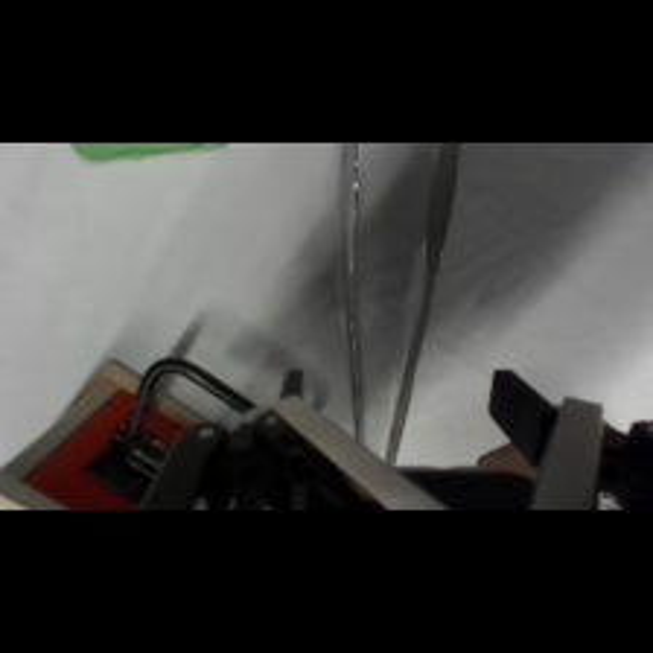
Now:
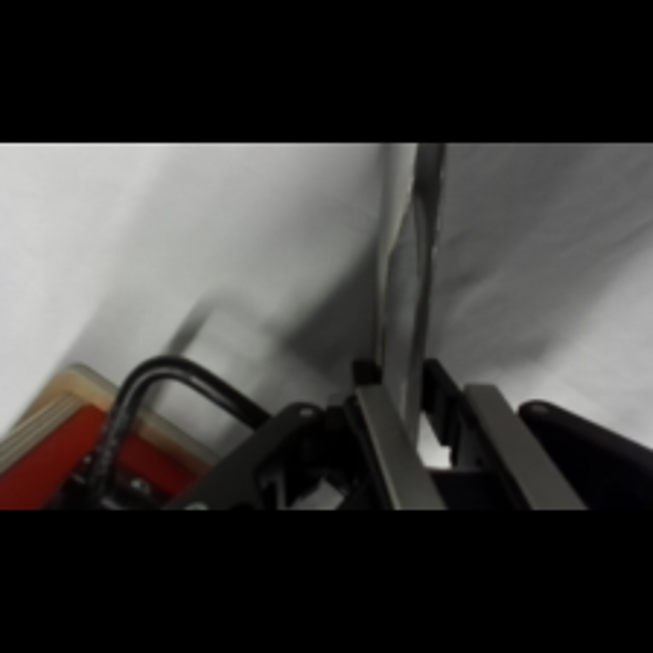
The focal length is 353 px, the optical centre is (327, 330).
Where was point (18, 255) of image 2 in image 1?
[73, 283]
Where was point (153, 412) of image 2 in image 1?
[167, 394]
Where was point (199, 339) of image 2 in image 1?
[196, 343]
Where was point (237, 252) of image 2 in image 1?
[225, 277]
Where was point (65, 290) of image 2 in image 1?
[105, 307]
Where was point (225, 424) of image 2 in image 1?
[220, 406]
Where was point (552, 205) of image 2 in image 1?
[451, 239]
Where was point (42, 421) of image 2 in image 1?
[92, 398]
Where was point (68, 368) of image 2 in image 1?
[107, 363]
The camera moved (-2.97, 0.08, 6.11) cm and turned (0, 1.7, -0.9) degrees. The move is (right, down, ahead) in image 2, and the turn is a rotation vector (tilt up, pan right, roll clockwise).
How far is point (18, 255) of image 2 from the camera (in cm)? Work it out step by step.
Same point in image 1: (73, 283)
Lens distortion: small
Without the rotation = (73, 283) rotated by (0, -1.7, 0.9) degrees = (58, 278)
Shift in x = 58 − 18 = 40 px
Pixels from centre = 58 − 327 = -269 px
Depth = (focal length × move right − pixels from centre × move ahead) ÷ shift = (353 × (-2.97) − (-269) × 6.11) ÷ 40 = (-1048.41 − (-1643.59)) ÷ 40 = 595.18 ÷ 40 = 14.9 cm
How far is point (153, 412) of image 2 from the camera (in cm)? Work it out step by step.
Same point in image 1: (167, 394)
Lens distortion: small
Without the rotation = (167, 394) rotated by (0, -1.7, 0.9) degrees = (153, 392)
Shift in y = 392 − 412 = -20 px
Pixels from centre = 392 − 330 = 62 px
Depth = (focal length × move down − pixels from centre × move ahead) ÷ shift = (353 × 0.08 − 62 × 6.11) ÷ (-20) = (28.24 − 378.82) ÷ (-20) = -350.58 ÷ (-20) = 17.5 cm
